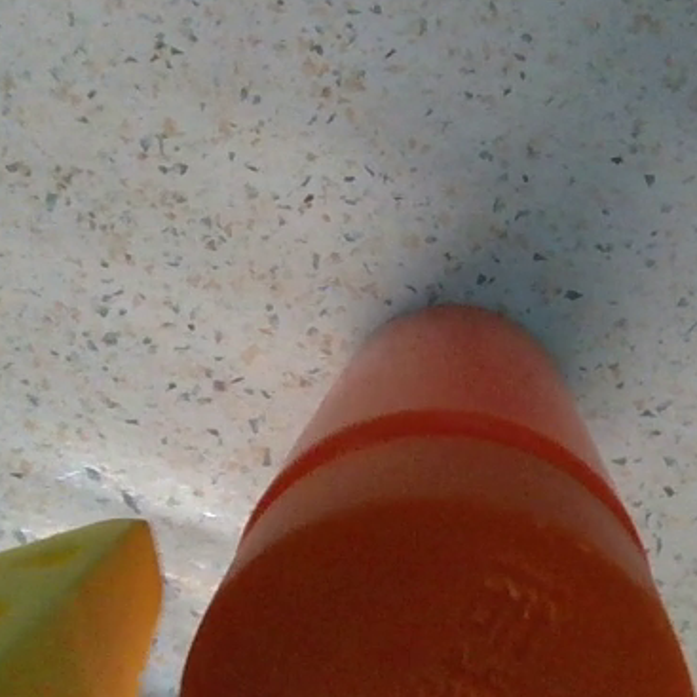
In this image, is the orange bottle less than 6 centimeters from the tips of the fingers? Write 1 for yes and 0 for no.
1
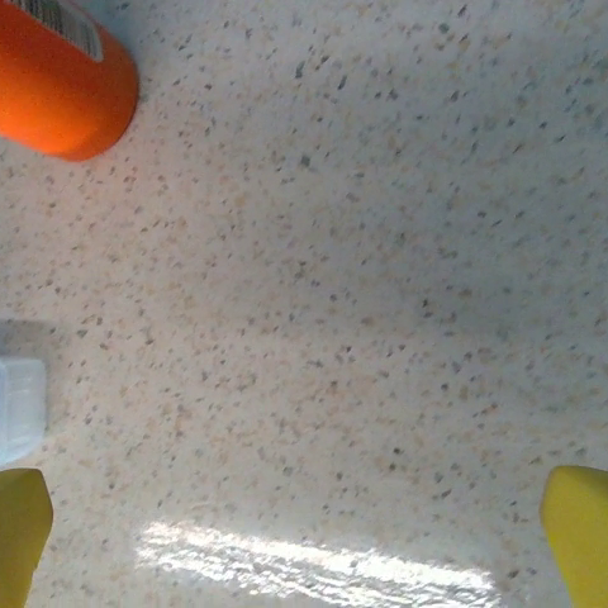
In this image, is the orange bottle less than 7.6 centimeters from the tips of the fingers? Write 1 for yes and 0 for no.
0
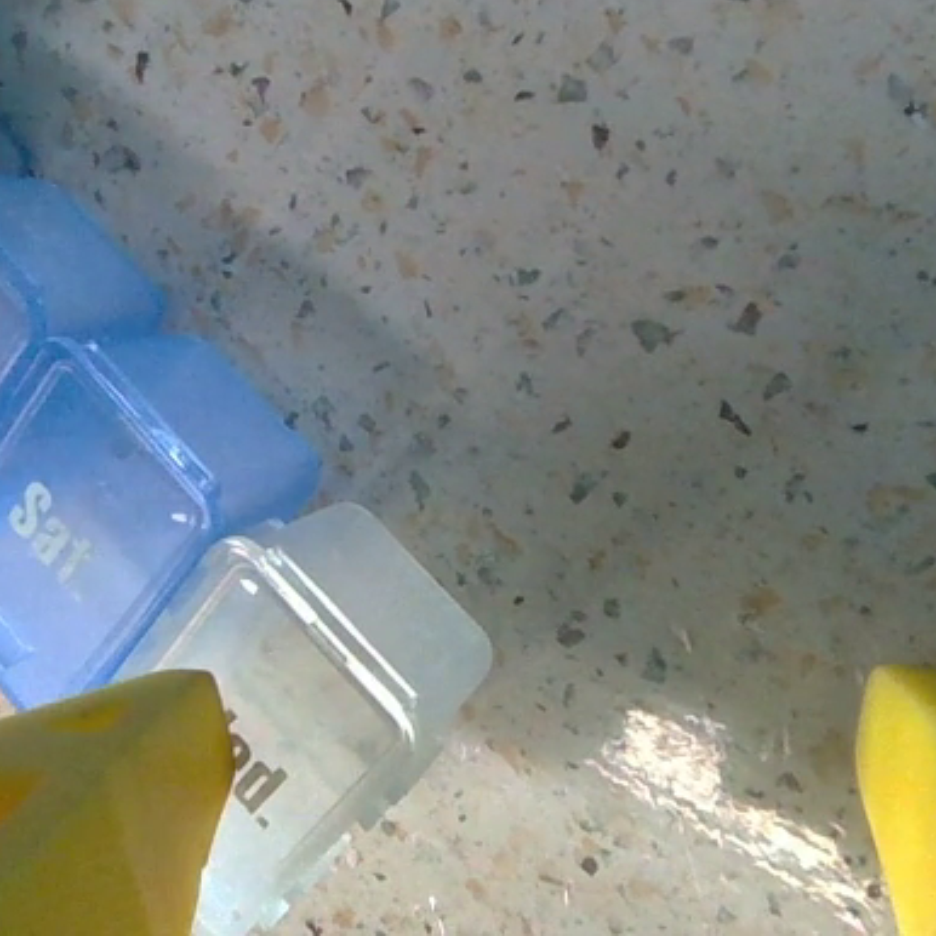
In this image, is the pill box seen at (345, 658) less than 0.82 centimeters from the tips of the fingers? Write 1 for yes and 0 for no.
0
